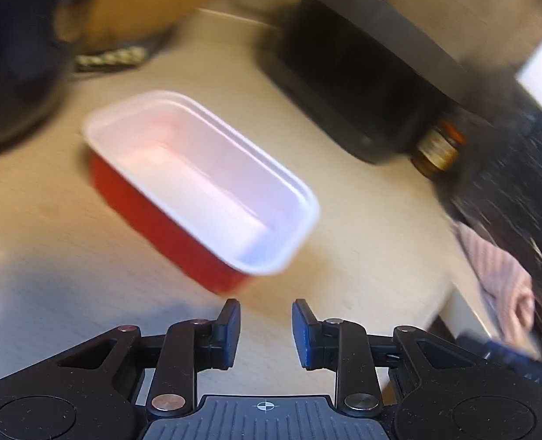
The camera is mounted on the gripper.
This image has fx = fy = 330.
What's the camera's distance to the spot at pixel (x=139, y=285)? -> Its depth is about 0.212 meters.
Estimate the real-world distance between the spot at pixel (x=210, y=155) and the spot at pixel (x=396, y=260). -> Approximately 0.250 meters.
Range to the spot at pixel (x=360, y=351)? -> Around 0.081 meters.
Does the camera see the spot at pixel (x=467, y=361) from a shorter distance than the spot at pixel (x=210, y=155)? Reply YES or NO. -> YES
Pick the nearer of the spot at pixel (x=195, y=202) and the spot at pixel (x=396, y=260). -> The spot at pixel (x=195, y=202) is closest.
